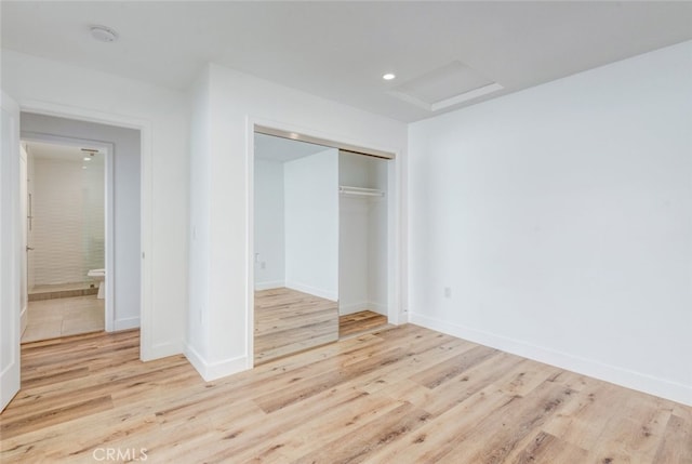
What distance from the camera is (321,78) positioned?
2.99 meters

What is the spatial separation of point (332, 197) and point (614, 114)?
8.87 ft

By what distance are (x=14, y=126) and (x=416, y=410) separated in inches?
136

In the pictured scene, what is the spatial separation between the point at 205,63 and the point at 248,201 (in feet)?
3.77

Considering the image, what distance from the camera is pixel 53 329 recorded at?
395 centimetres

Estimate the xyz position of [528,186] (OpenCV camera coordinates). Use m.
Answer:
(1.73, -0.43, 3.21)

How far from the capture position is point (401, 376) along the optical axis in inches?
109

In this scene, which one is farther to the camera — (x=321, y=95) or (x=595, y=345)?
(x=321, y=95)

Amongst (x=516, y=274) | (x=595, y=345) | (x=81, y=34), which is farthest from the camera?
(x=516, y=274)

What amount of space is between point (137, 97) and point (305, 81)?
151 cm

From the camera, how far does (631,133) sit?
103 inches

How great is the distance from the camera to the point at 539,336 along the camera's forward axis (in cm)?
314

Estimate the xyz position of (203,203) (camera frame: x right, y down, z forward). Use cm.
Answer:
(-120, -24, 284)

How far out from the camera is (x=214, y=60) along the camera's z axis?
2.66 m

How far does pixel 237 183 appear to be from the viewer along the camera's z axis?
2.86 meters

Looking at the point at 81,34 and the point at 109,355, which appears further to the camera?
the point at 109,355

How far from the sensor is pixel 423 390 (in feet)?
8.36

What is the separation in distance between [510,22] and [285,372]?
306 cm

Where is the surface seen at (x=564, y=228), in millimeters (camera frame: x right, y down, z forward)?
(1926, -29, 2967)

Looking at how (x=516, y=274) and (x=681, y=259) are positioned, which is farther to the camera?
(x=516, y=274)

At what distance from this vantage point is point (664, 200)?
8.13 ft

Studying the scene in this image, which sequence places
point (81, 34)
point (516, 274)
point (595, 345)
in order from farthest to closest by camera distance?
point (516, 274) > point (595, 345) > point (81, 34)

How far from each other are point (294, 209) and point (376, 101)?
160cm
